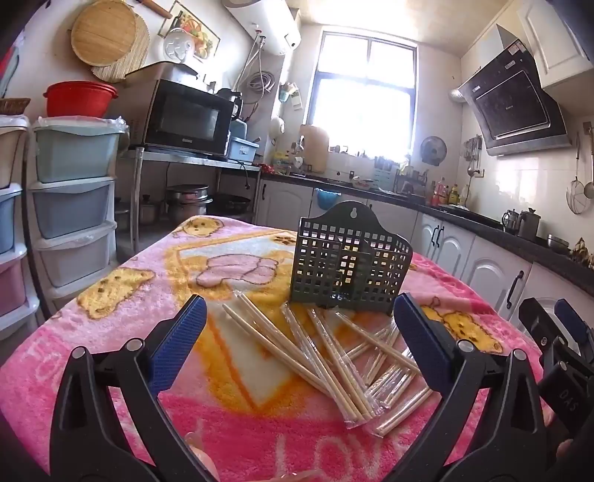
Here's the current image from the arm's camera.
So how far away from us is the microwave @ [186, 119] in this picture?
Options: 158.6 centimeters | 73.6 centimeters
73.6 centimeters

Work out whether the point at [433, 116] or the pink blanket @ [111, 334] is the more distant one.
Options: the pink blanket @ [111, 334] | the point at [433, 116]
the point at [433, 116]

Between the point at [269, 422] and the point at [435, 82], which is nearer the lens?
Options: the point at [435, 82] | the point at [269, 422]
the point at [269, 422]

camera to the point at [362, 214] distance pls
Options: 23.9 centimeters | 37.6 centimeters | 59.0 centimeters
37.6 centimeters

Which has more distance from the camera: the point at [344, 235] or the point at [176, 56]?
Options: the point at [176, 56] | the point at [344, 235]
the point at [176, 56]

